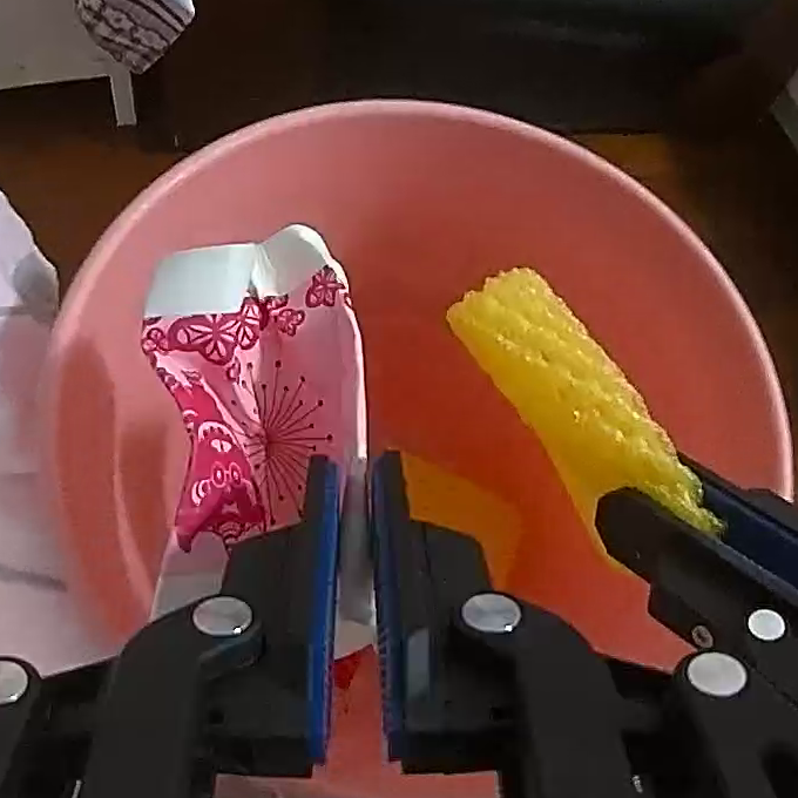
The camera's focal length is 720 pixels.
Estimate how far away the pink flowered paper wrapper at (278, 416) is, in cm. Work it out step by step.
Physical size ≈ 3.4 cm
Opposite edges: (181, 422), (365, 412)
Size in pixels = √((365 - 181)² + (422 - 412)²) = 184 px
Distance = focal length × physical size / size in pixels = 720 × 3.4 / 184 = 13.3 cm
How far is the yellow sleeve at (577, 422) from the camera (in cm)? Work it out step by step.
Physical size ≈ 2.4 cm
Opposite edges: (542, 447), (633, 385)
Size in pixels = √((633 - 542)² + (447 - 385)²) = 110 px
Distance = focal length × physical size / size in pixels = 720 × 2.4 / 110 = 15.7 cm
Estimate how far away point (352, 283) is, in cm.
32.0
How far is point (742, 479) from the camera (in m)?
0.204
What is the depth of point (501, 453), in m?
0.357
